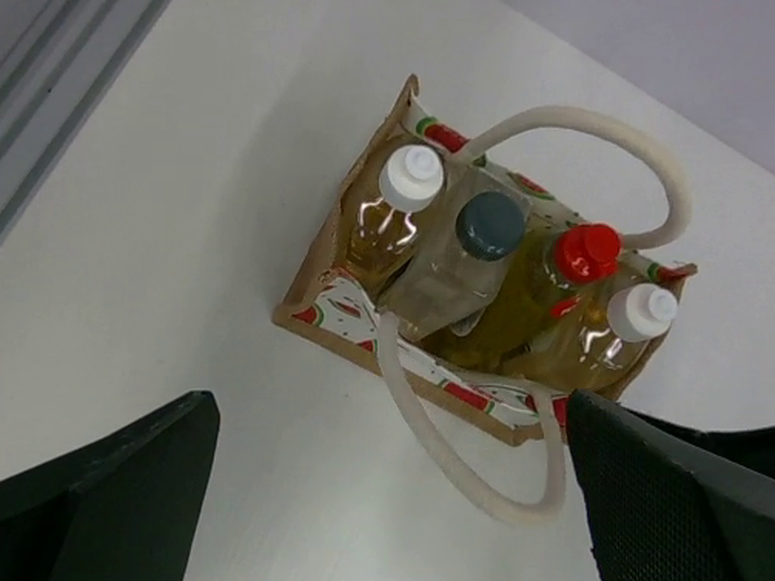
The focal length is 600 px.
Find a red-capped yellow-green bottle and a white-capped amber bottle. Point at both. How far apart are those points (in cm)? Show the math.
Red-capped yellow-green bottle: pixel (586, 250), depth: about 30.0 cm
White-capped amber bottle: pixel (412, 179), depth: about 30.2 cm
Gap in the image plane: about 9.4 cm
Depth gap = 30.2 - 30.0 = 0.2 cm
Distance = sqrt(gap in the image plane^2 + depth gap^2) = sqrt(9.4^2 + 0.2^2) = 9.4 cm
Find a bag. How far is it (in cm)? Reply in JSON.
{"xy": [338, 281], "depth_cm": 33.9}
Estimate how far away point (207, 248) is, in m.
0.46
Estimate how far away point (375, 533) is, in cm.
44.9
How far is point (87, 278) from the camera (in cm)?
43.2
